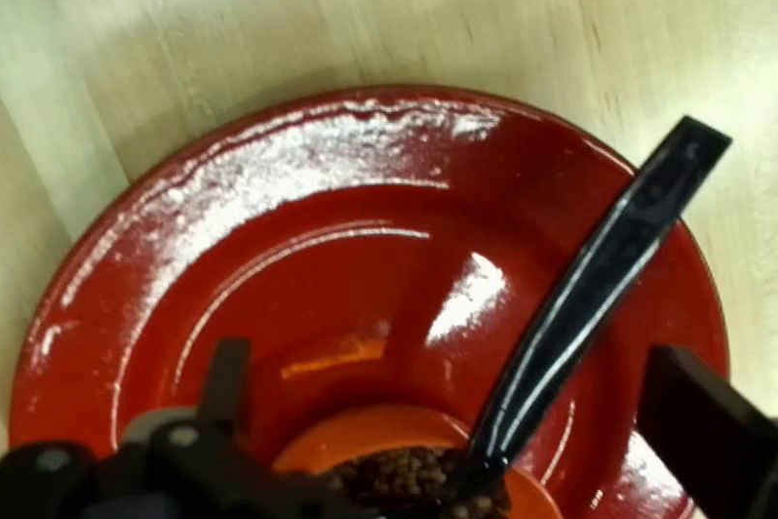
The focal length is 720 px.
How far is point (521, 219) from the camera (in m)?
0.245
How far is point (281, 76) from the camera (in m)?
0.236
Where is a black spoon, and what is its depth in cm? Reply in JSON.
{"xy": [644, 212], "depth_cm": 19.5}
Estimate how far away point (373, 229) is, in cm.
25.0
